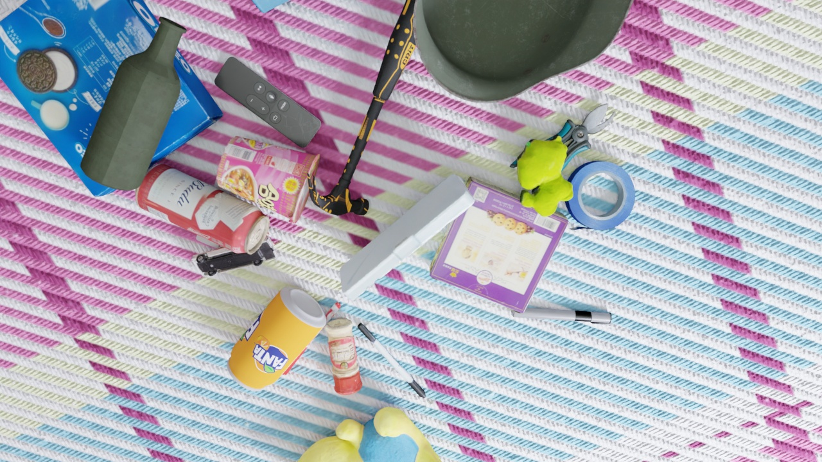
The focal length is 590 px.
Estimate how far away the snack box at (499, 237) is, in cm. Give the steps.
Edge pixels: (449, 227), (545, 269)
Actual span parallel to the image plane ~ 14.3 cm
Span in the image = sqrt((545 - 449)**2 + (269 - 227)**2) = 105 px
Depth = focal length * actual span / span in the image = 590 * 14.3 / 105 = 80.4 cm
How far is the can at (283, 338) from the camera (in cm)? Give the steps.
Edge pixels: (311, 296), (239, 382)
Actual span parallel to the image plane ~ 15.8 cm
Span in the image = sqrt((311 - 239)**2 + (382 - 296)**2) = 112 px
Depth = focal length * actual span / span in the image = 590 * 15.8 / 112 = 83.2 cm
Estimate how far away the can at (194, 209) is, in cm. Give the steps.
Edge pixels: (142, 180), (266, 239)
Actual span parallel to the image plane ~ 18.0 cm
Span in the image = sqrt((266 - 142)**2 + (239 - 180)**2) = 137 px
Depth = focal length * actual span / span in the image = 590 * 18.0 / 137 = 77.5 cm
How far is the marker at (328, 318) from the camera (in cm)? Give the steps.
Edge pixels: (340, 302), (283, 373)
Actual span parallel to the image plane ~ 13.4 cm
Span in the image = sqrt((340 - 283)**2 + (373 - 302)**2) = 91 px
Depth = focal length * actual span / span in the image = 590 * 13.4 / 91 = 86.9 cm
